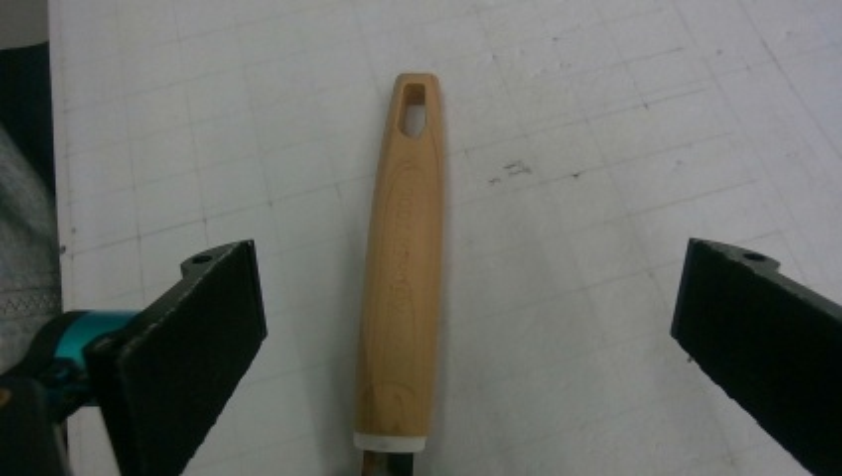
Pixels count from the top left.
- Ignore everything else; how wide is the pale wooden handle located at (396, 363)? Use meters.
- About 0.022 meters across.
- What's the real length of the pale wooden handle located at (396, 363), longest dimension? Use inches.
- It measures roughly 4.6 inches.
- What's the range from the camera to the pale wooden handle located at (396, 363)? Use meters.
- 0.117 meters, roughly.
